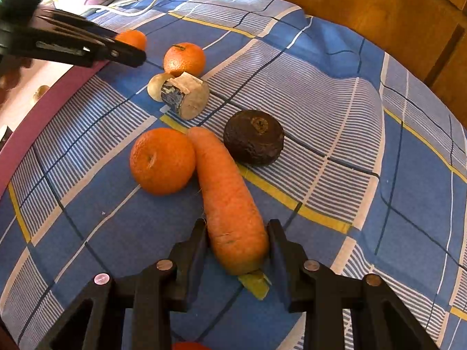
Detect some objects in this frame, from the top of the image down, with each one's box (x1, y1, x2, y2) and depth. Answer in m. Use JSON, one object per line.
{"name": "cut vegetable piece", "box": [161, 72, 210, 120], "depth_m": 0.143}
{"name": "cut vegetable piece", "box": [147, 73, 174, 102], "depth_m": 0.155}
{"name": "dark brown avocado", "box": [223, 110, 284, 166], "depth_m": 0.135}
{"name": "cut vegetable piece", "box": [238, 270, 271, 301], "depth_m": 0.101}

